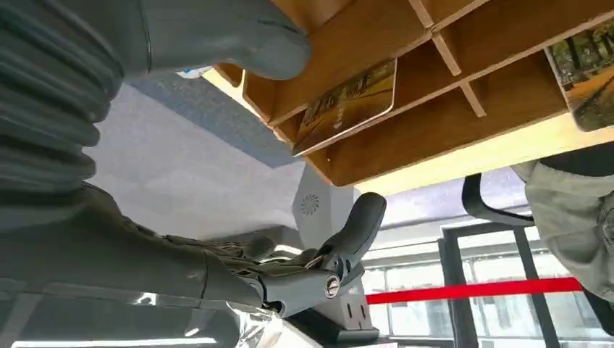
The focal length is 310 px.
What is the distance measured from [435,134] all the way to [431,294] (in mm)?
1341

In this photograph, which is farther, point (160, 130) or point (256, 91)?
point (160, 130)

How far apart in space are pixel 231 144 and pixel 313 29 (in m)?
1.862

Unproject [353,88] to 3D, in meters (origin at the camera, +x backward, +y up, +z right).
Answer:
(-0.148, 0.041, 0.022)

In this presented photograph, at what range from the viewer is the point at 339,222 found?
1265mm

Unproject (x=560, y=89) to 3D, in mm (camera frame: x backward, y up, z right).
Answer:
(-132, 37, 107)

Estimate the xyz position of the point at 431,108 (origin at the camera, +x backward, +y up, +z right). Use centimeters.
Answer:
(-17.2, 3.8, 6.9)

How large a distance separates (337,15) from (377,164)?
8.9 centimetres

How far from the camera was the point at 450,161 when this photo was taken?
18.32 inches

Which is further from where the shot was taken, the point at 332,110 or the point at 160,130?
the point at 160,130

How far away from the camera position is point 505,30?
5.14 inches

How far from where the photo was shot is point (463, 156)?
452 mm

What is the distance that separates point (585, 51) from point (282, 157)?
2025mm

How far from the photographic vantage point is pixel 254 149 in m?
2.028

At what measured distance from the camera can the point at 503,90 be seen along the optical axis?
14.8cm

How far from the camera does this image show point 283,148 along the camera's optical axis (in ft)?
6.628

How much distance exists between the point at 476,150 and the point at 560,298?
265.7 cm

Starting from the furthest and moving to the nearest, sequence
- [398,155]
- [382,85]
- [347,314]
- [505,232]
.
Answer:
[505,232] → [347,314] → [398,155] → [382,85]

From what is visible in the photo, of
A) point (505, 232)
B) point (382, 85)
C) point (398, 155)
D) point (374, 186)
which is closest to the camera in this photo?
point (382, 85)

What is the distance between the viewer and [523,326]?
2.338m

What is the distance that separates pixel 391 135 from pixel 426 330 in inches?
130.90

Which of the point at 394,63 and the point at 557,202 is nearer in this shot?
the point at 394,63

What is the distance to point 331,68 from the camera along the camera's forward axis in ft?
0.542
